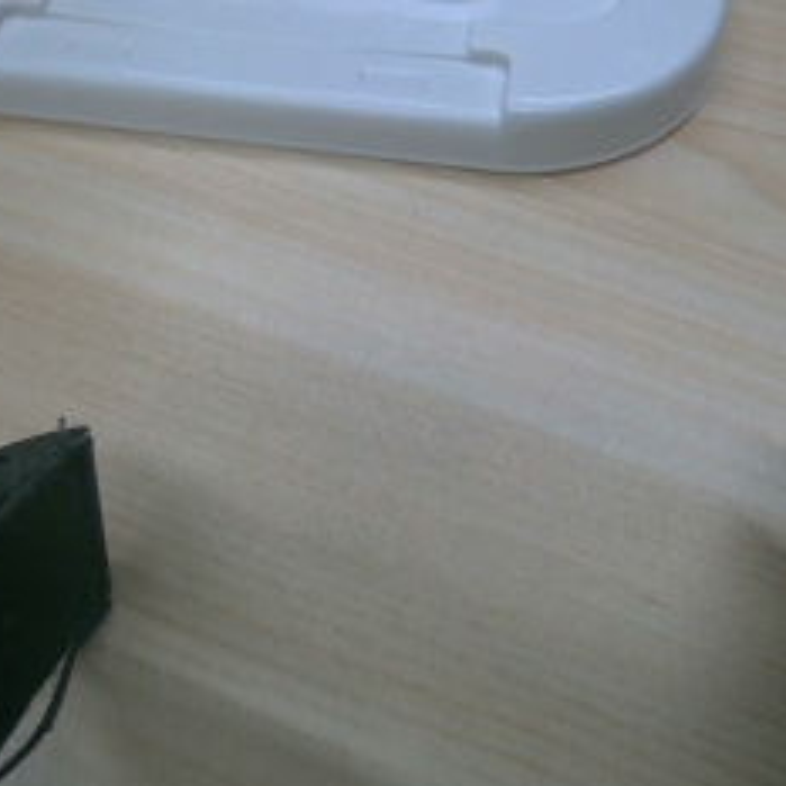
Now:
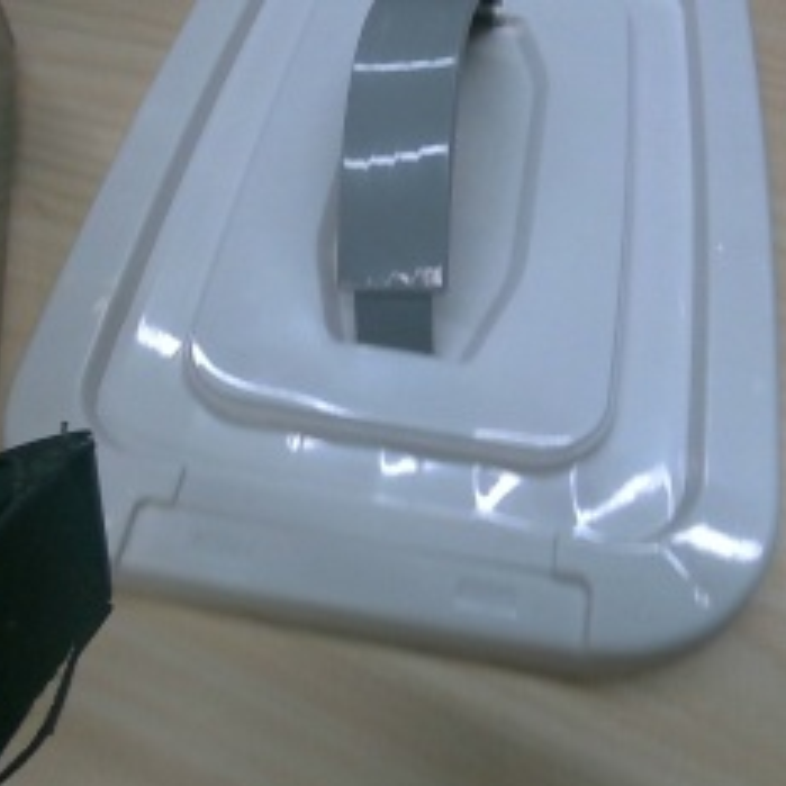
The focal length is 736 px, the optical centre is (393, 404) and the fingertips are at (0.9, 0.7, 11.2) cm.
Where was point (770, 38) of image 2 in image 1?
out of view
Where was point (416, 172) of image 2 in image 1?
out of view
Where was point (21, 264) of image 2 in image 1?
out of view
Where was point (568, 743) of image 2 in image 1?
[487, 233]
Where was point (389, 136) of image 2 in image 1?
out of view
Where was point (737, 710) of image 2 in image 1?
[681, 202]
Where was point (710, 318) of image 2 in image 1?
out of view
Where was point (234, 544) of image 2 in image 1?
[109, 46]
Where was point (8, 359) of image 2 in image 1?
out of view
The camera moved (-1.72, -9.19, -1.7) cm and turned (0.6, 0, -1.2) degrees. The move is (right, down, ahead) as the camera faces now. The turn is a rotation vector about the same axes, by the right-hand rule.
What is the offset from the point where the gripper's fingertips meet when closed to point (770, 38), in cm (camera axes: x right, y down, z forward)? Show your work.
Same point in image 1: out of view, so can't triangulate
Depth ≈ 23.6 cm
Right of the camera ≈ 12.2 cm
Down from the camera ≈ -11.9 cm
From the fingertips = (right, down, depth) − fingertips = (12.2, -11.9, 23.6) − (0.9, 0.7, 11.2) = (11.3, -12.6, 12.4) cm
Would the fingertips close on that exact spot? no
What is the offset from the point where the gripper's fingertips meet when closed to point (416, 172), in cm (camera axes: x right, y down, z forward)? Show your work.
Same point in image 1: out of view, so can't triangulate
Depth ≈ 15.3 cm
Right of the camera = (x − centre x) × depth / focal length = (416 − 393) × 15.3 / 736 = 0.5 cm
Down from the camera = (y − centre y) × depth / focal length = (172 − 404) × 15.3 / 736 = -4.8 cm
From the fingertips = (right, down, depth) − fingertips = (0.5, -4.8, 15.3) − (0.9, 0.7, 11.2) = (-0.4, -5.5, 4.1) cm
Would the fingertips close on that exact spot? no
